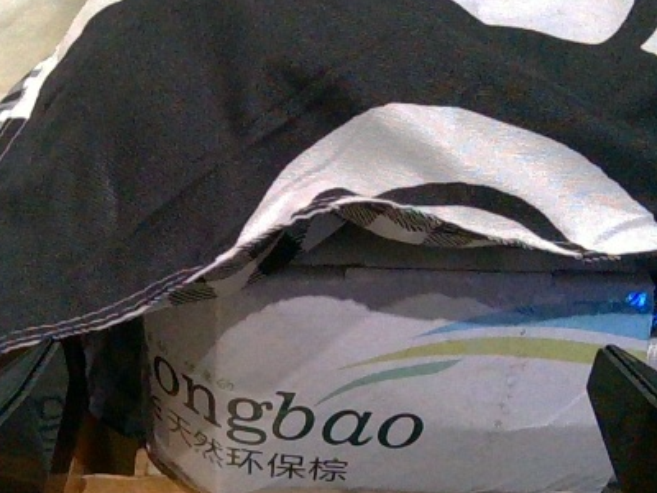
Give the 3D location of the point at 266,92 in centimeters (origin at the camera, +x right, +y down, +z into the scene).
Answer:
(-1.5, -3.8, 16.0)

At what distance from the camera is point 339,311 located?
0.606 ft

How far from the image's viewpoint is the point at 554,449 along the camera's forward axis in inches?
8.59

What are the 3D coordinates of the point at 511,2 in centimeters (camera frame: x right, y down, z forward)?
(5.5, -7.4, 20.1)

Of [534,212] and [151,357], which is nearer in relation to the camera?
[534,212]

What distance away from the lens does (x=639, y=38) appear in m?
0.195

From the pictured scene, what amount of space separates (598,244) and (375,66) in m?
0.066

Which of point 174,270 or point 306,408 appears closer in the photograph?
point 174,270

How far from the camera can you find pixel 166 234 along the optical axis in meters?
0.145

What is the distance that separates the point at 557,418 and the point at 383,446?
54mm

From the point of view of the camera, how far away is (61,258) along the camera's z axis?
14.2 centimetres

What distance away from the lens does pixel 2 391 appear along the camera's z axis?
0.081 metres

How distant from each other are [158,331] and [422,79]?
0.366 ft

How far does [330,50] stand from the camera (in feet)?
0.535

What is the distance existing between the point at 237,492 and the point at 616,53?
0.593 ft

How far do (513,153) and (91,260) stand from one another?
10.1 cm

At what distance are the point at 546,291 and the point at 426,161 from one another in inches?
2.57

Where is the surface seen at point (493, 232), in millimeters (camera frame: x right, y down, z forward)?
(36, -3, 148)

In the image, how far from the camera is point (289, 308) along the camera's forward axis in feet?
0.591

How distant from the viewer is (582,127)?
0.166 metres

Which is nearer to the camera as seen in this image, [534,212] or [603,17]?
[534,212]
